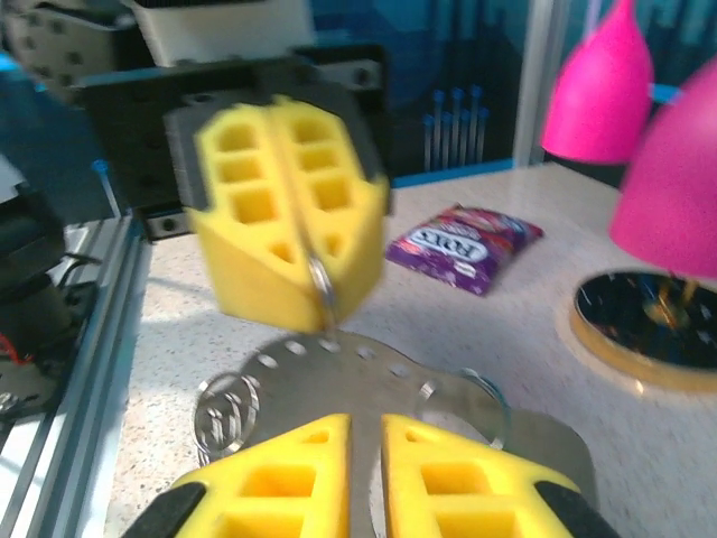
Along the gripper's pointing direction, how far is the fingertip plane from the packet (m)? Number only.
0.399
What's the left-right separation from the fingertips to the packet (m)? Number only. Use signs: + is right.
0.114
